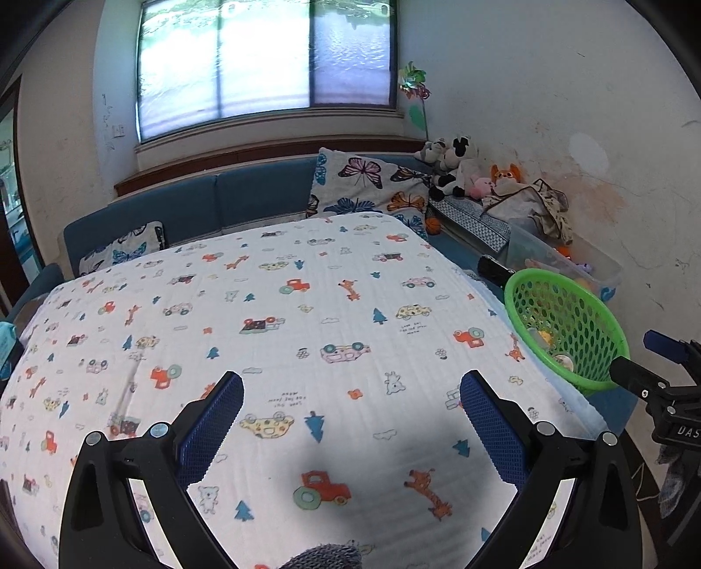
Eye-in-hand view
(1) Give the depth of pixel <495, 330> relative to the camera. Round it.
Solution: Looks like 31 centimeters.
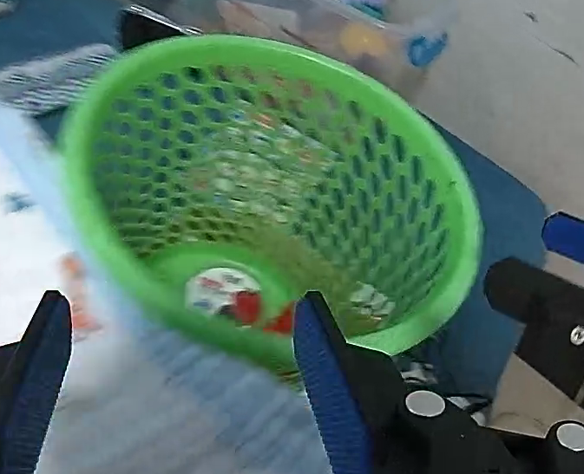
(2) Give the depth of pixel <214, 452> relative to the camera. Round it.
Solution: Looks like 21 centimeters.
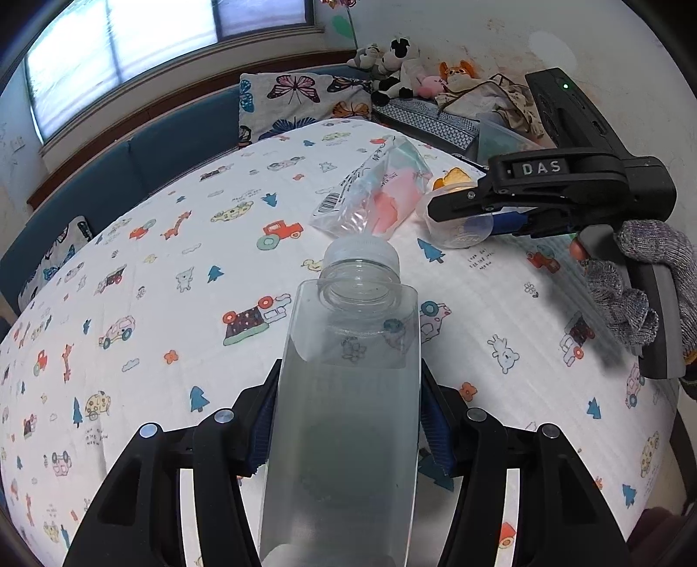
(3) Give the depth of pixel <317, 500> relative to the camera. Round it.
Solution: Looks like 7 centimeters.
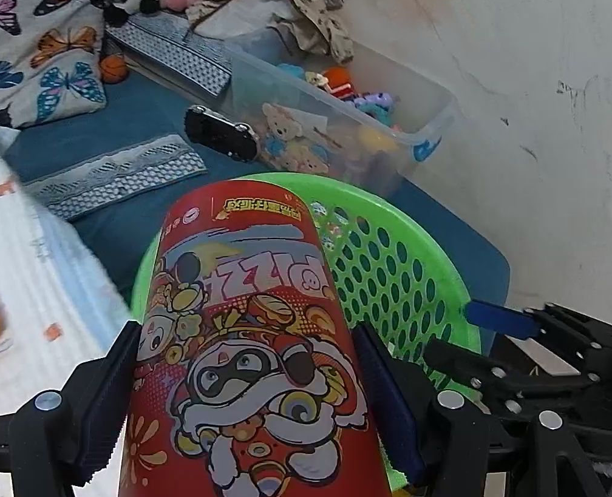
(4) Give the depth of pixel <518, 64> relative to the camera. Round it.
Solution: Looks like 60 centimeters.
